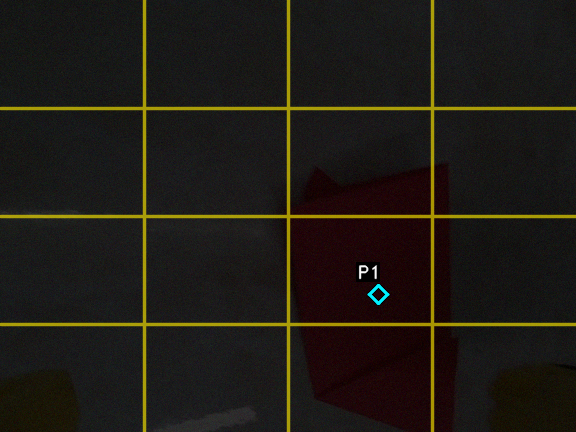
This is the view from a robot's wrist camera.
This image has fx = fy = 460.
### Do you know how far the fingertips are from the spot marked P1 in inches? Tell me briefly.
Looks like 5.7 in.

